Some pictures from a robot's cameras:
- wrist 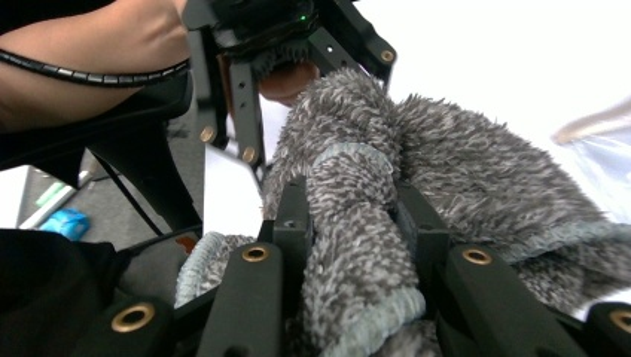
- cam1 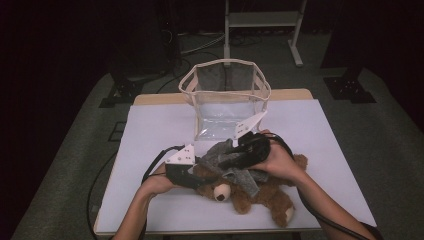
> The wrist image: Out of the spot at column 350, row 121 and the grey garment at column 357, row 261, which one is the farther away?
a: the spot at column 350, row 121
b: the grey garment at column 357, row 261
a
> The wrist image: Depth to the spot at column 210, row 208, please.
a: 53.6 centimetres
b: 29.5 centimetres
b
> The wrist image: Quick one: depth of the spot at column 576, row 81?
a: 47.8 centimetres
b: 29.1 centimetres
b
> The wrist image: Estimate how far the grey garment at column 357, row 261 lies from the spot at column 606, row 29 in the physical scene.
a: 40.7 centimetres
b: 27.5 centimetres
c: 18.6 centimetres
a
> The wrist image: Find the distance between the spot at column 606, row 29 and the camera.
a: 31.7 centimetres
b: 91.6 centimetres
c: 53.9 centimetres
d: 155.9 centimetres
a
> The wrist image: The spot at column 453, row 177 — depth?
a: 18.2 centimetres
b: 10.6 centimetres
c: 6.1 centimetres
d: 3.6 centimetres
b
